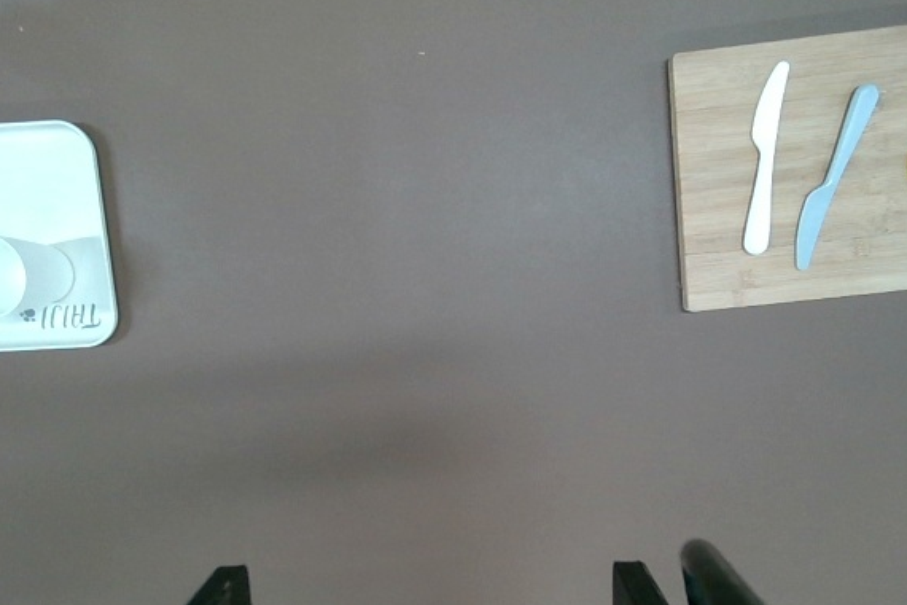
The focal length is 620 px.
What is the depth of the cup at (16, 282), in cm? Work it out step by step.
Actual size ≈ 6.2 cm
Edge pixels: (16, 239), (16, 309)
Size in pixels = 309 - 239 = 70 px
Distance from the camera = focal length × actual size / size in pixels = 620 × 6.2 / 70 = 54.9 cm
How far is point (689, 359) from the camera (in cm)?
61.4
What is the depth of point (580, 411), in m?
0.62
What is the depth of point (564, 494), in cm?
63.7
